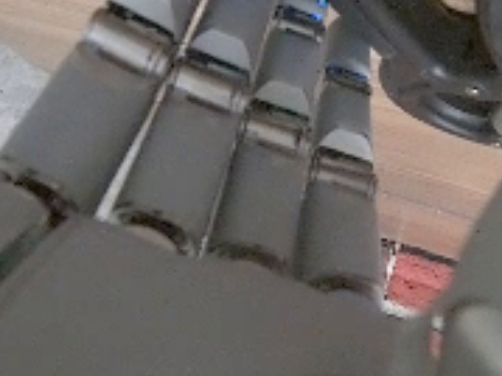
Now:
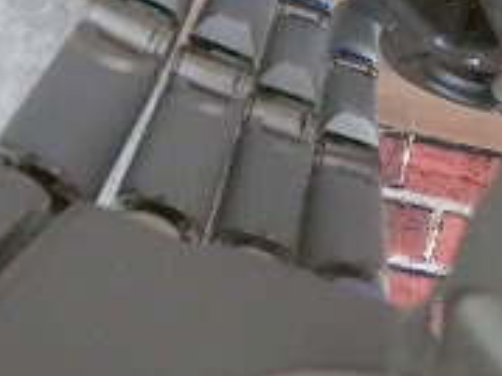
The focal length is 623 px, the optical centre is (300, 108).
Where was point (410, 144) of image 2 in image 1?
[396, 253]
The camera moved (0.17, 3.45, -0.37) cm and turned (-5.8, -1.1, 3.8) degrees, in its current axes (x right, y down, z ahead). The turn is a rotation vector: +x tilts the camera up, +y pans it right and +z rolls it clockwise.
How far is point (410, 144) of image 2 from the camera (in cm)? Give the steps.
Match in image 1: (396, 253)
Lens distortion: small, but non-square pixels can throw off triangulation
Estimated depth ≈ 76.9 cm
